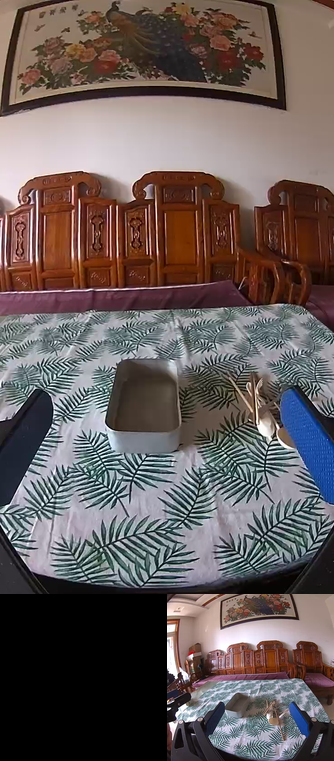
(1) Tell me the distance from the camera to the spot at (263, 685). Give it in millimetres.
Solution: 798
(2) What's the distance from my viewpoint to the grey rectangular tin at (237, 707) (millimetres)?
Solution: 526
(3) Which is nearest the camera out of the spot at (319, 654) and the spot at (225, 656)?
Solution: spot at (319, 654)
(4) From where the camera stands, is the spot at (304, 715) or the spot at (268, 630) closer?
Solution: spot at (304, 715)
(5) The spot at (265, 618) is how far from the camera (millimetres)?
Solution: 1286
(6) In this picture, how far from the camera is the spot at (230, 705) (millimetres)?
Solution: 517
(7) So how far is the grey rectangular tin at (237, 707) from the spot at (265, 618) (millimetres)?
Solution: 1663
(8) How far is the spot at (268, 630) from the spot at (263, 685) (millimetres)?
Solution: 1216
